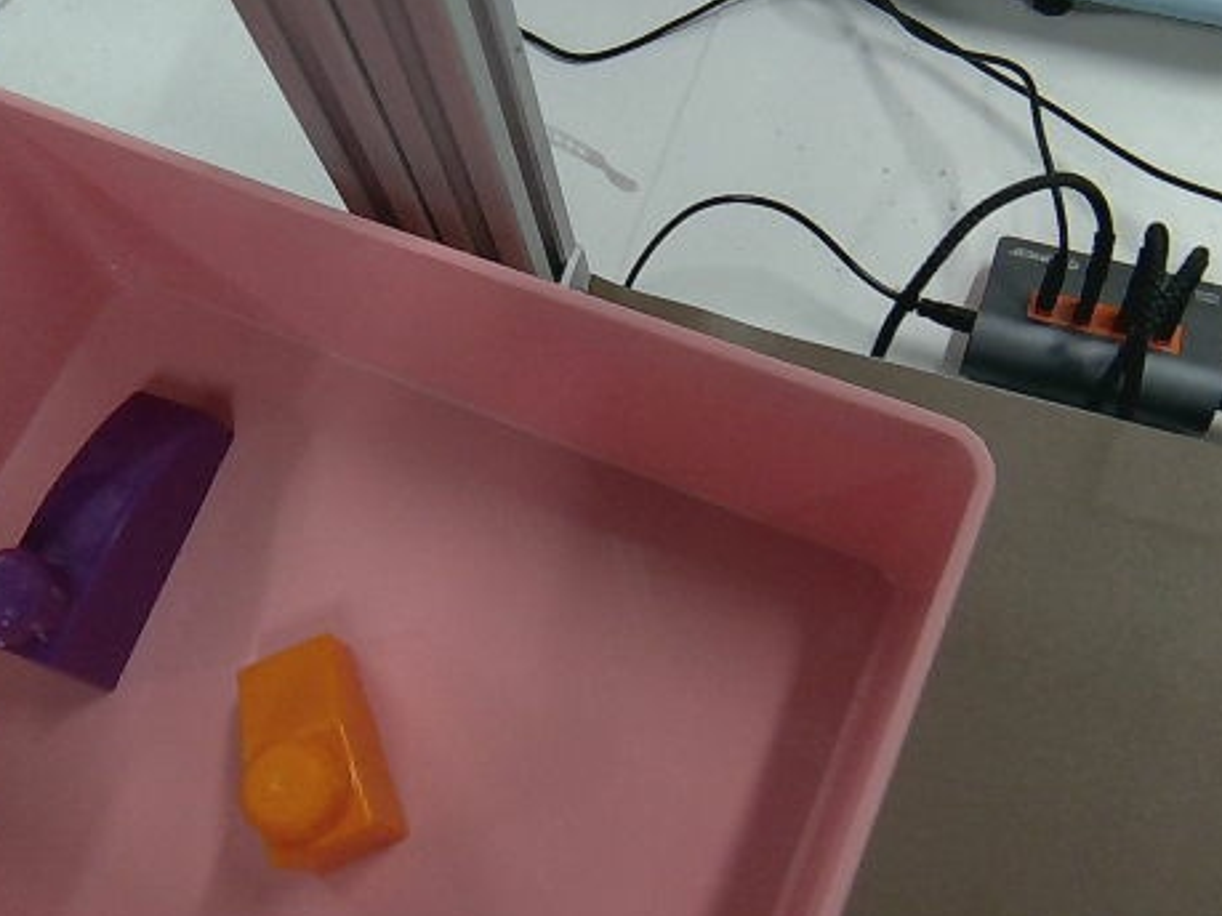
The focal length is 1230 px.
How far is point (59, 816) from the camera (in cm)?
39.0
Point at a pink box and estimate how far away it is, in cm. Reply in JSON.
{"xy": [632, 563], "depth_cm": 39.3}
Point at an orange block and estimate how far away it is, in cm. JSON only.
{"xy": [320, 800], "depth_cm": 32.4}
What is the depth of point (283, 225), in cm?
35.7
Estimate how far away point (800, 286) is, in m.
0.543
